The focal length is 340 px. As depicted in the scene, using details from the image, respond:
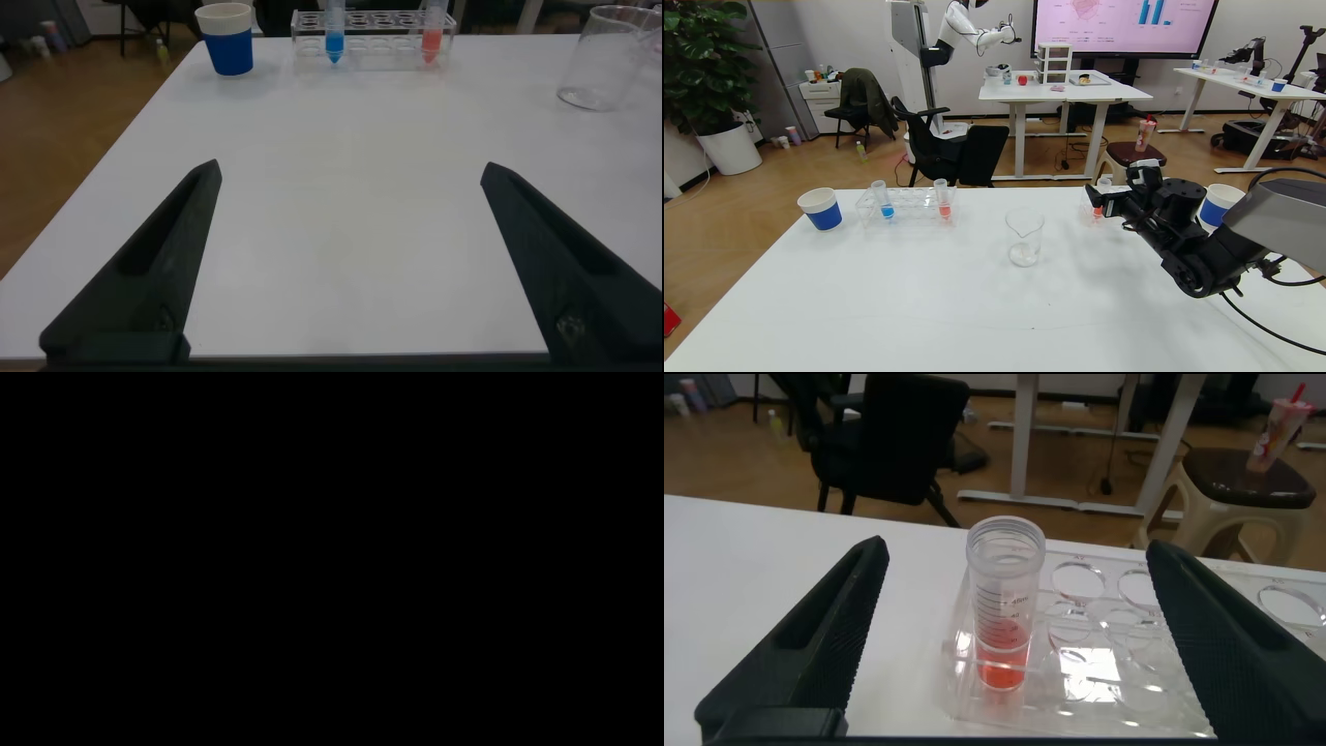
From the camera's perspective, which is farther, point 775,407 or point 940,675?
point 775,407

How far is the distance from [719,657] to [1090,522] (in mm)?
1478

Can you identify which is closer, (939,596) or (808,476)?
(939,596)

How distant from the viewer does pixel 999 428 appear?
92.75 inches

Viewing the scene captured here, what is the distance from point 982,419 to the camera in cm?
247.9

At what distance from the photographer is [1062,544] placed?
0.32m

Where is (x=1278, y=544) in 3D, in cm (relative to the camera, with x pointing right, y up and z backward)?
(81.7, 5.6, -95.0)

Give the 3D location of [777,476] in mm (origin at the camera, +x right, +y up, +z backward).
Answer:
(-1169, 472, -1807)

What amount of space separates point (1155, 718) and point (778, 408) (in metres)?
3.20

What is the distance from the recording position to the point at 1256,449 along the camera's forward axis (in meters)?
0.92

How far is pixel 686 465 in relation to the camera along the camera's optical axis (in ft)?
6.19

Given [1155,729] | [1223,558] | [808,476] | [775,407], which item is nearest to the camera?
[1155,729]

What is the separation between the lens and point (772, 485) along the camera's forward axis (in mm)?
1752

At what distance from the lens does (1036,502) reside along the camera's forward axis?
161.1cm

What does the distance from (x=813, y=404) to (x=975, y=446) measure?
1383 millimetres

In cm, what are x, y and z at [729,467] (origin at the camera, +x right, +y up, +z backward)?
(-149.0, 54.3, -187.5)

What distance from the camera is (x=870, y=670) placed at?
21.9 centimetres

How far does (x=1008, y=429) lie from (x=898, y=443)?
167.3 cm

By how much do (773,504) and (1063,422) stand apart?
1.93 m

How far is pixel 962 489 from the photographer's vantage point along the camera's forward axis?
1751mm

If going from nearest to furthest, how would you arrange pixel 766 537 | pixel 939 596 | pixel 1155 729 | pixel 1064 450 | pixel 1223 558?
pixel 1155 729
pixel 939 596
pixel 766 537
pixel 1223 558
pixel 1064 450

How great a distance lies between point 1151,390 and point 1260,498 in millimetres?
1858

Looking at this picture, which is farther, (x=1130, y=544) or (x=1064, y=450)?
(x=1064, y=450)
